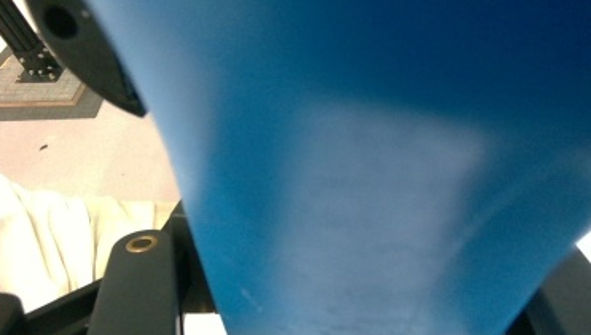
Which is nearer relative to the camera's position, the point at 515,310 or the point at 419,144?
the point at 419,144

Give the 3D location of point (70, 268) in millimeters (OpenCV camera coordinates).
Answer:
(-233, 105, 357)

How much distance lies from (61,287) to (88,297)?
336 millimetres

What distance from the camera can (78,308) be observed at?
0.073 meters

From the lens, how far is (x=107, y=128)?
126.2cm

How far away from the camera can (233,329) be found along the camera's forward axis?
83 millimetres

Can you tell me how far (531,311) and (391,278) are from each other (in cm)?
3.1

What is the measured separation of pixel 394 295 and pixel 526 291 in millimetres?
24

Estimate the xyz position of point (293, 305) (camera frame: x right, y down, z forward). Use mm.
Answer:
(0, 26, 67)

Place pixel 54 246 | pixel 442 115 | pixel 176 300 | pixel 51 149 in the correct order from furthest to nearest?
1. pixel 51 149
2. pixel 54 246
3. pixel 176 300
4. pixel 442 115

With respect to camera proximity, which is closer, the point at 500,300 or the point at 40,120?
the point at 500,300

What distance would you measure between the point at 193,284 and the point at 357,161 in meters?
0.061

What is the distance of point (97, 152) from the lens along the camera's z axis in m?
1.195

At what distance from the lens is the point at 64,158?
1.183m

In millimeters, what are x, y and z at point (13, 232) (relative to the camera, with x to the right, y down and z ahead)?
(-278, 64, 336)

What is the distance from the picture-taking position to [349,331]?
0.070 m

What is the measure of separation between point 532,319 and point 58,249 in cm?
41.7

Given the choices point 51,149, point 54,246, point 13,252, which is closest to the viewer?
point 13,252

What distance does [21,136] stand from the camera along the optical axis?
4.111ft

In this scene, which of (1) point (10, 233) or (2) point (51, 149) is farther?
(2) point (51, 149)

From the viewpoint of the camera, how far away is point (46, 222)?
14.59 inches

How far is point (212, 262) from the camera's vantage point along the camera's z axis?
2.65 inches

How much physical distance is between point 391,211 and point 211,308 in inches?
2.37
